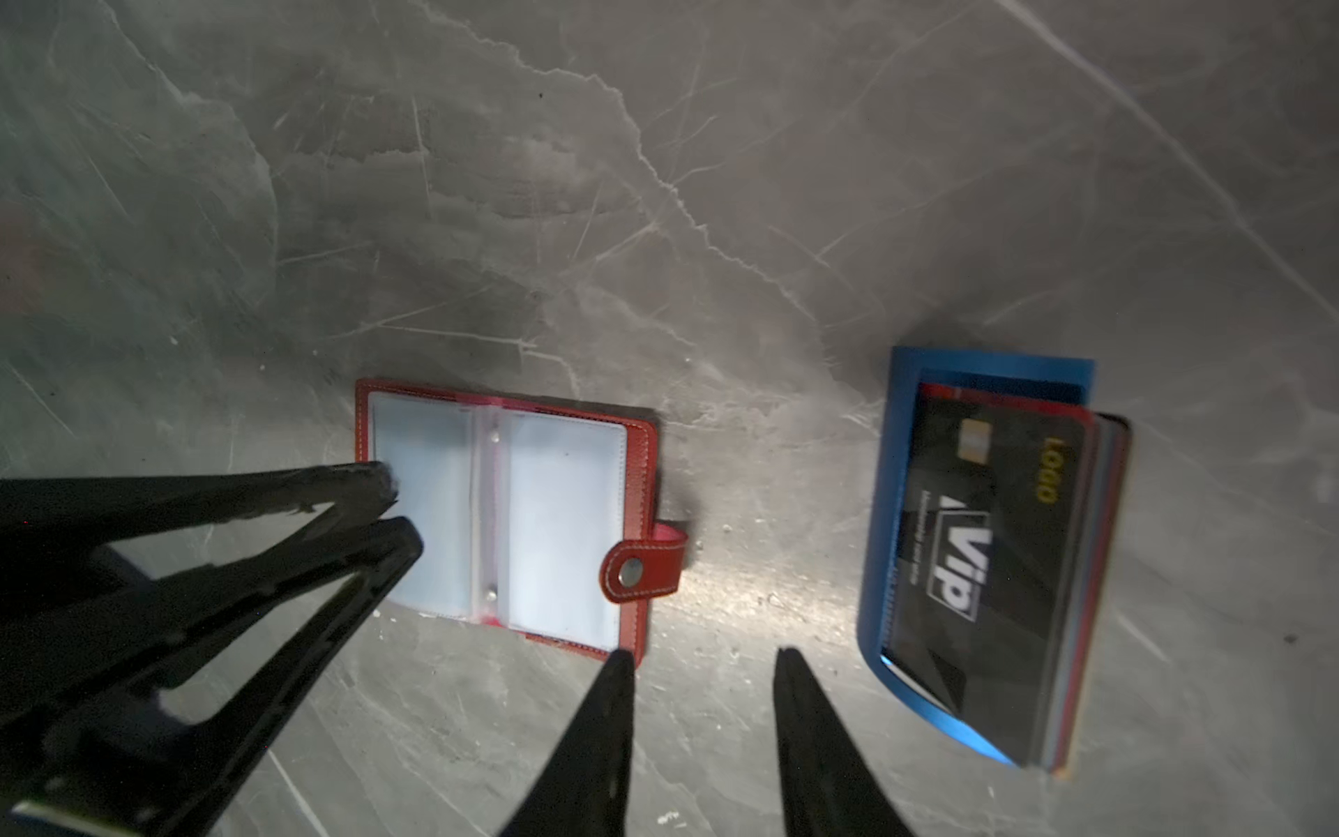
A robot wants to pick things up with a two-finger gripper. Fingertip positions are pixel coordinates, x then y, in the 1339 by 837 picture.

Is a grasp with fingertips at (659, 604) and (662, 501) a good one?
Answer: Yes

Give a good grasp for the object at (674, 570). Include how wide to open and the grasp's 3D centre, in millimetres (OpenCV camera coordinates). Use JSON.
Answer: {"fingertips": [[616, 504], [690, 612]], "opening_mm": 50, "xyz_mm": [-15, 57, 191]}

